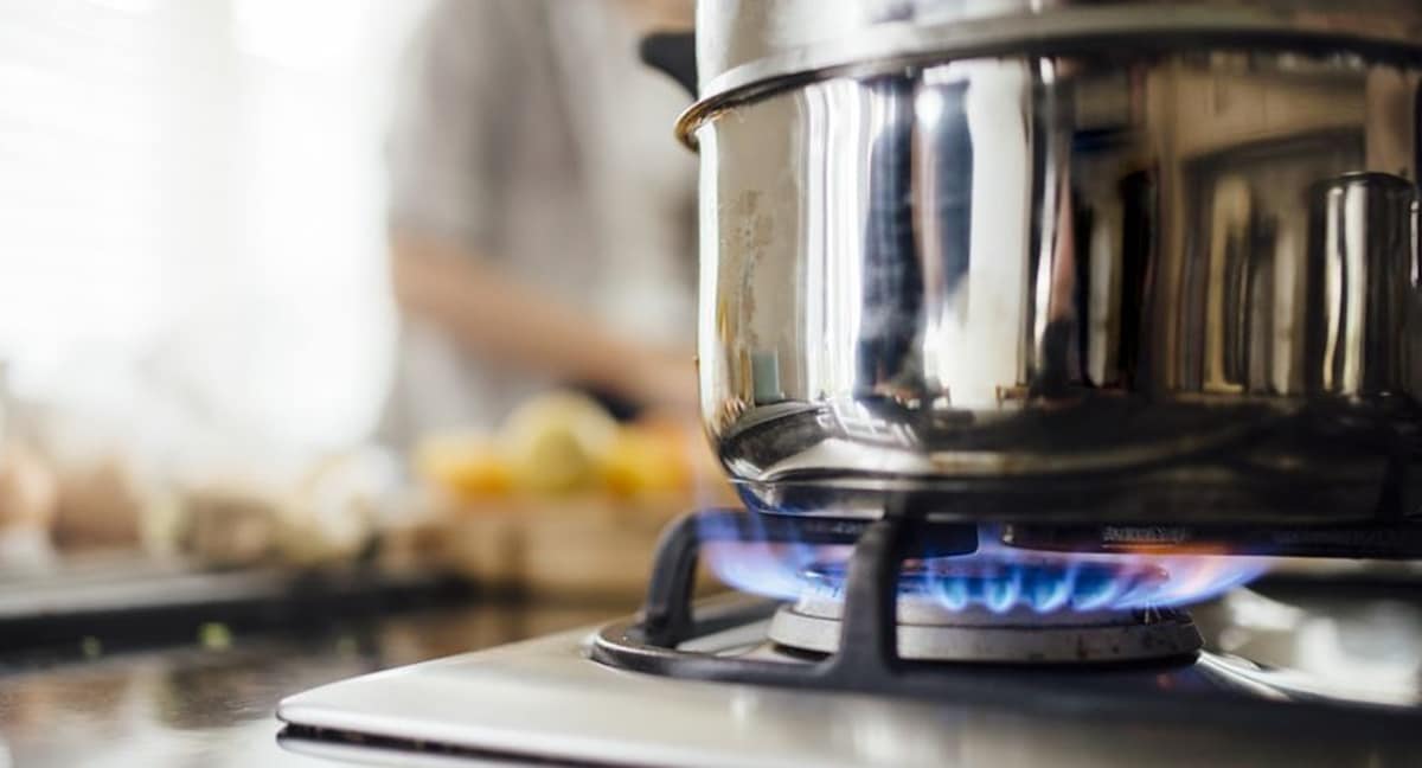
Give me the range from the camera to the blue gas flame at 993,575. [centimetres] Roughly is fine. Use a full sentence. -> Relative to the camera, the blue gas flame at 993,575 sits at a depth of 48 centimetres.
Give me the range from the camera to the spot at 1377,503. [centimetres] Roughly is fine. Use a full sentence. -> Relative to the camera, the spot at 1377,503 sits at a depth of 45 centimetres.
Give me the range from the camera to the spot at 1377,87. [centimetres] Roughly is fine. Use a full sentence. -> Relative to the camera, the spot at 1377,87 sits at a depth of 44 centimetres.
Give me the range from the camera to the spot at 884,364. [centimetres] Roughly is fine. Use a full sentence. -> Relative to the camera, the spot at 884,364 sits at a depth of 45 centimetres.
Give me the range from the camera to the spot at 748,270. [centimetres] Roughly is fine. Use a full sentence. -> Relative to the camera, the spot at 748,270 sits at a depth of 48 centimetres.
